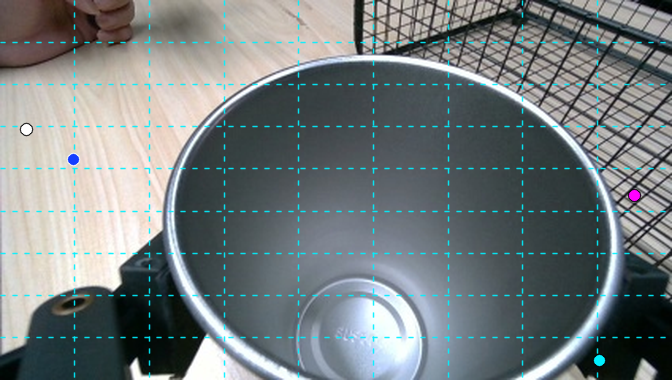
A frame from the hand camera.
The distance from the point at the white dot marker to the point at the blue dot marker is six centimetres.
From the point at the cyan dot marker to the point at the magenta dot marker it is nineteen centimetres.
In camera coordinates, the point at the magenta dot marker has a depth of twenty centimetres.
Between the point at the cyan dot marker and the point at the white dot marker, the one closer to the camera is the point at the cyan dot marker.
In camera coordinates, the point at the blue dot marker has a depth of twenty-three centimetres.
